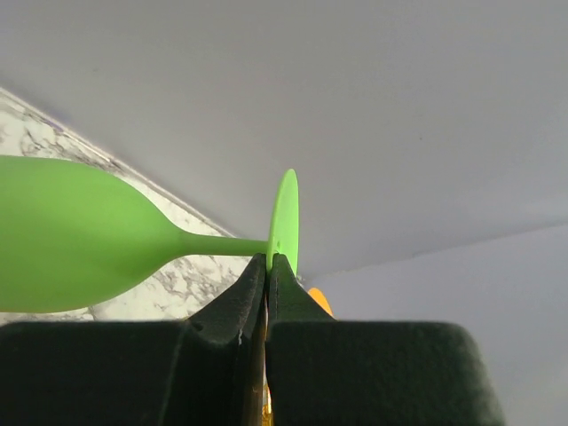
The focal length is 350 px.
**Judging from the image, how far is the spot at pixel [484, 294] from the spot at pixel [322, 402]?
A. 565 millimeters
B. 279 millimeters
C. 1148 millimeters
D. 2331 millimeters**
C

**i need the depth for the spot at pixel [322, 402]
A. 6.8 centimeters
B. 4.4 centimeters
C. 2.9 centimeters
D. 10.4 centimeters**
C

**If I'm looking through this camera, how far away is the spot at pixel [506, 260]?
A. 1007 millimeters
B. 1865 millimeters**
A

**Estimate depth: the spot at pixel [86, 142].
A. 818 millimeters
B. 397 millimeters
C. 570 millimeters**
C

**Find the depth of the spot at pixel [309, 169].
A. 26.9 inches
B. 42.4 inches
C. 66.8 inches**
A

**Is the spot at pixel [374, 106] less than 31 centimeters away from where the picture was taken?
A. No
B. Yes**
A

